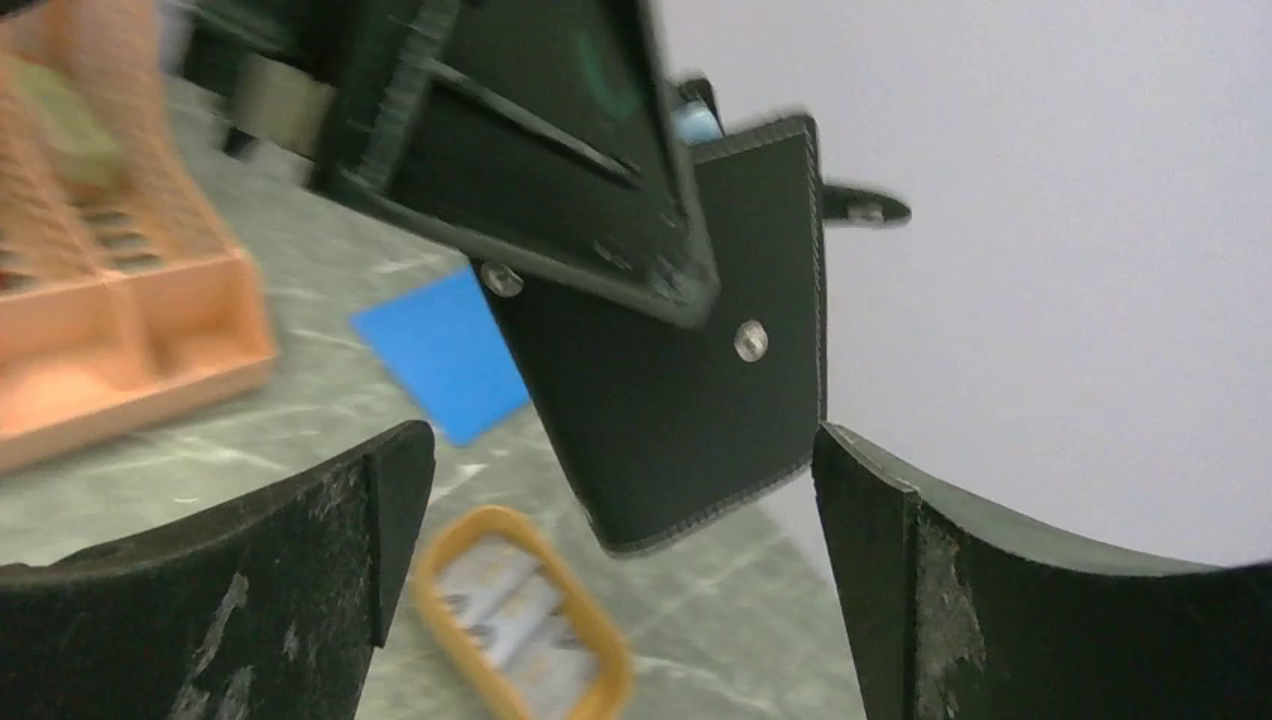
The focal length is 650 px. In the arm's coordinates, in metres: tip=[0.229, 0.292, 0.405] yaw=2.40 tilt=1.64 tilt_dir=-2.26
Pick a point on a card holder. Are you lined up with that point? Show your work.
Card holder: pixel (690, 422)
Spot straight below the gripper: (613, 446)
Offset right in the picture ≈ 0.015 m
Offset up in the picture ≈ 0.007 m
Picture right, in the arm's axes = (cos(yaw), sin(yaw)) = (cos(2.40), sin(2.40)) = (-0.737, 0.675)
Picture up, in the arm's axes = (-sin(yaw), cos(yaw)) = (-0.675, -0.737)
Move = offset right × picture right + offset up × picture up = 0.015 × (-0.737, 0.675) + 0.007 × (-0.675, -0.737) = (-0.016, 0.005) m
Target = tip + move = (0.229, 0.292) + (-0.016, 0.005) = (0.213, 0.297) m
Distance to move = √((-0.016)² + 0.005²) = 0.017 m
Lined up (within 0.02 m)? 0.017 < 0.02, so yes
